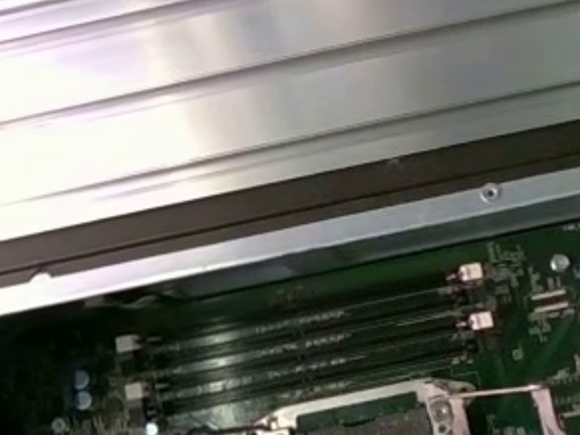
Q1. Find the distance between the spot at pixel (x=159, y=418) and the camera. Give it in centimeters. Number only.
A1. 34.3

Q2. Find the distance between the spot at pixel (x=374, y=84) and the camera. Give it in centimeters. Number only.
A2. 37.9

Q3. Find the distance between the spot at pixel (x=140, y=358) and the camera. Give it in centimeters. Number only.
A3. 34.3

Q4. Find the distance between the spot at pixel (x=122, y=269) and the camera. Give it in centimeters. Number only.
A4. 20.4

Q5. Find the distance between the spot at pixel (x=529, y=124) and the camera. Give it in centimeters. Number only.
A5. 36.1

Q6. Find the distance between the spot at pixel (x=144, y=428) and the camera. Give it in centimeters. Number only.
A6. 34.6

